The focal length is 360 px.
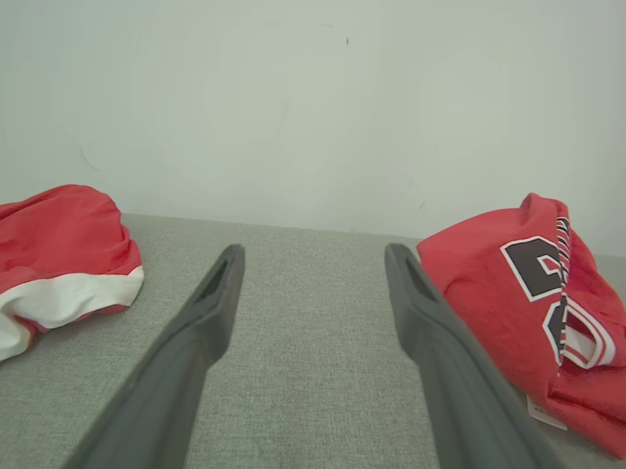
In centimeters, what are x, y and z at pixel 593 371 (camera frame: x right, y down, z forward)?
(18.3, 9.0, 23.0)

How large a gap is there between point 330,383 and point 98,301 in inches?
6.32

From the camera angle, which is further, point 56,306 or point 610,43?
point 610,43

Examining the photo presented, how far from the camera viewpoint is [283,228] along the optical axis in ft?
1.438

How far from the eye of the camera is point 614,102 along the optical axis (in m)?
0.562

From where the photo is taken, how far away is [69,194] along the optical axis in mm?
337

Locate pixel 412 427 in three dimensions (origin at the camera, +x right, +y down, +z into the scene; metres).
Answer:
(0.058, 0.113, 0.210)

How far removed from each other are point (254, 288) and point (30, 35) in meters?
0.490

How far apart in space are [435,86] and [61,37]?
0.539 meters

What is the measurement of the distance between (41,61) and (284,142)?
359mm

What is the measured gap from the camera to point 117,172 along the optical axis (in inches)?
21.23

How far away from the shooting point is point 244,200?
574mm

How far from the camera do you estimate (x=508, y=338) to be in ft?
0.736

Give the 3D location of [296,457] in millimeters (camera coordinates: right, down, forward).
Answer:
(-9, 117, 188)

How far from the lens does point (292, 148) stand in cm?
54.7

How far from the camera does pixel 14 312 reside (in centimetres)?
20.3

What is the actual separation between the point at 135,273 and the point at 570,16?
676 mm

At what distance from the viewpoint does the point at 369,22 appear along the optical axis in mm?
485

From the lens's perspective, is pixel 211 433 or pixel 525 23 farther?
pixel 525 23

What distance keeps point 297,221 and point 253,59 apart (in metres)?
0.258

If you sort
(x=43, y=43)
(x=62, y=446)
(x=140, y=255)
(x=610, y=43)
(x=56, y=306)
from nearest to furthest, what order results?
(x=62, y=446) < (x=56, y=306) < (x=140, y=255) < (x=43, y=43) < (x=610, y=43)

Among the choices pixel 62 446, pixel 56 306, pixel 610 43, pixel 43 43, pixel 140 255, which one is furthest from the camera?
pixel 610 43
